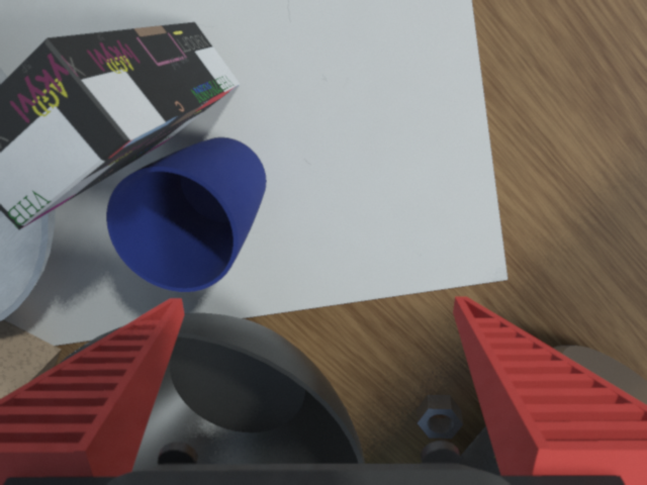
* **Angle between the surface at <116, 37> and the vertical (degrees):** 0
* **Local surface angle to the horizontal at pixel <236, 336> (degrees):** 77
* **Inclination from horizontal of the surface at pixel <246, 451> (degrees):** 49
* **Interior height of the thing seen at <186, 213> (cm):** 5
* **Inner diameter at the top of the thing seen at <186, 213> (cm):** 4
